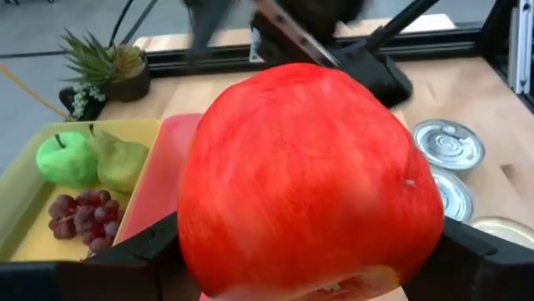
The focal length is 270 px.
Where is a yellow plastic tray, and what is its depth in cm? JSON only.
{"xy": [28, 193], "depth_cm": 35.8}
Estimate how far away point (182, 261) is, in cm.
7.2
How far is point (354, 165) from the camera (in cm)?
6.0
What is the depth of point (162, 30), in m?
2.51
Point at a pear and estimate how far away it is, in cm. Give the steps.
Pixel: (121, 155)
Opposite edges: (102, 183), (119, 138)
Size in the image = sqrt((119 - 102)^2 + (183 - 138)^2) = 48 px
Actual size: about 6.1 cm
Distance = focal length * actual size / size in the image = 270 * 6.1 / 48 = 34.3 cm
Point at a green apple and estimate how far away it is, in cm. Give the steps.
Pixel: (65, 158)
Opposite edges: (67, 132), (67, 186)
Size in the image = 186 - 132 = 54 px
Actual size: about 7.3 cm
Distance = focal length * actual size / size in the image = 270 * 7.3 / 54 = 36.5 cm
